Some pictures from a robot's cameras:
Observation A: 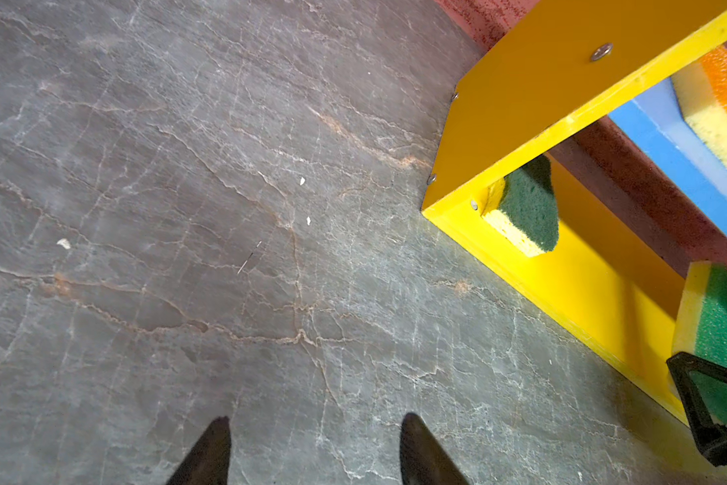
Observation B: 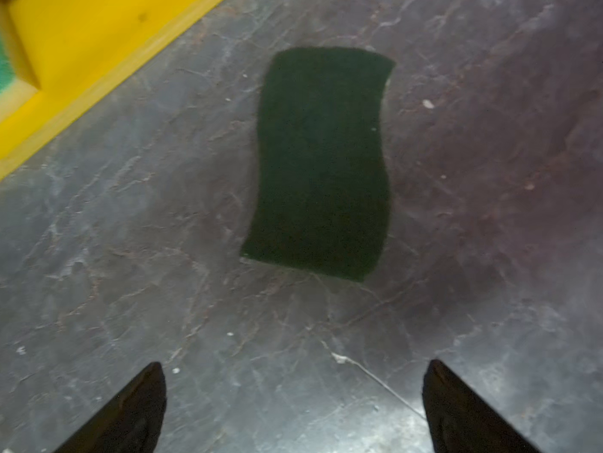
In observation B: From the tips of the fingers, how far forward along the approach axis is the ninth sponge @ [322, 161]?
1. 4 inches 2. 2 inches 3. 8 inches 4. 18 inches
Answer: 1. 4 inches
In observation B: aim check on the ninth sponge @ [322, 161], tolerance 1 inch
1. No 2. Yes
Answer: 1. No
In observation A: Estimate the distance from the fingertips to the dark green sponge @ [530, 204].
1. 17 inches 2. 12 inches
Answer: 2. 12 inches
